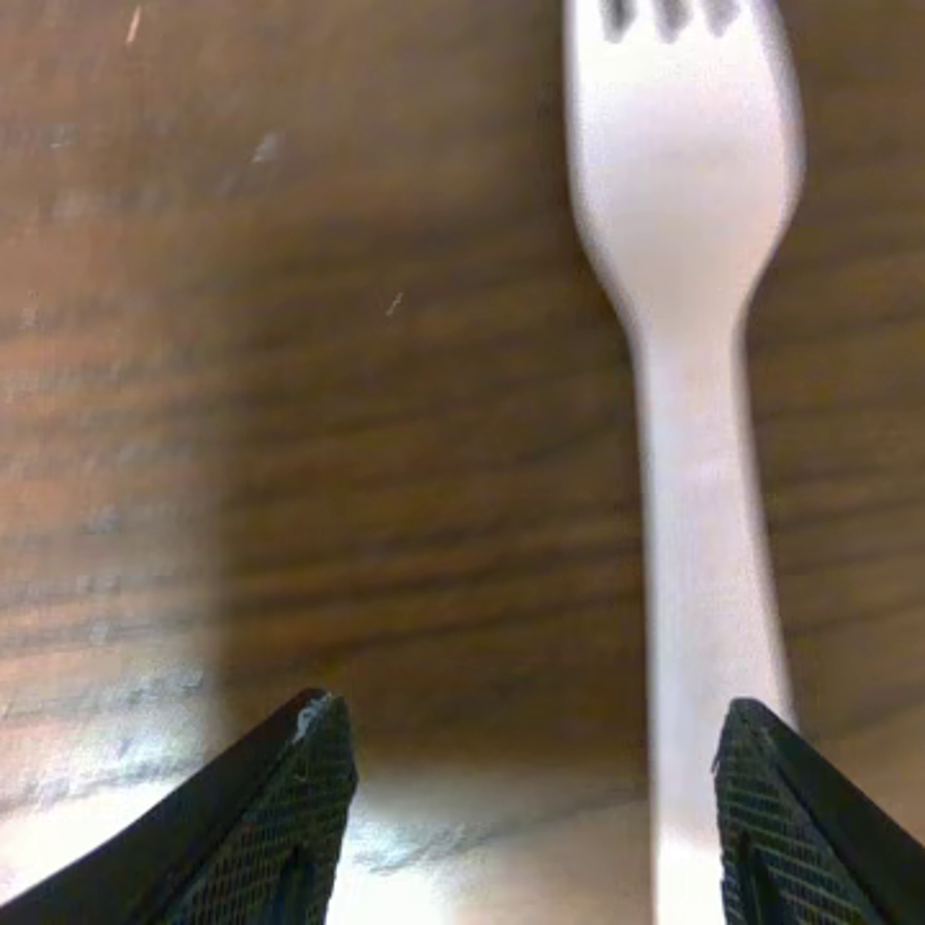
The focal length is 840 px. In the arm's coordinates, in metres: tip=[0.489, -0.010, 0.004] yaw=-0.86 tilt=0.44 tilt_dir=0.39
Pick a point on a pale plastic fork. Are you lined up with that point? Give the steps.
Pale plastic fork: pixel (682, 114)
Where the gripper would land: (509, 730)
Offset right in the picture ≈ 0.020 m
Offset up in the picture ≈ 0.075 m
Picture right, in the arm's axes = (cos(yaw), sin(yaw)) = (cos(-0.86), sin(-0.86)) = (0.652, -0.758)
Picture up, in the arm's axes = (-sin(yaw), cos(yaw)) = (0.758, 0.652)
Move = offset right · picture right + offset up · picture up = 0.020 · (0.652, -0.758) + 0.075 · (0.758, 0.652) = (0.070, 0.034) m
Target = tip + move = (0.489, -0.010) + (0.070, 0.034) = (0.559, 0.024) m
Distance to move = √(0.070² + 0.034²) = 0.078 m
Lined up (within 0.02 m)? 0.078 ≥ 0.02, so no
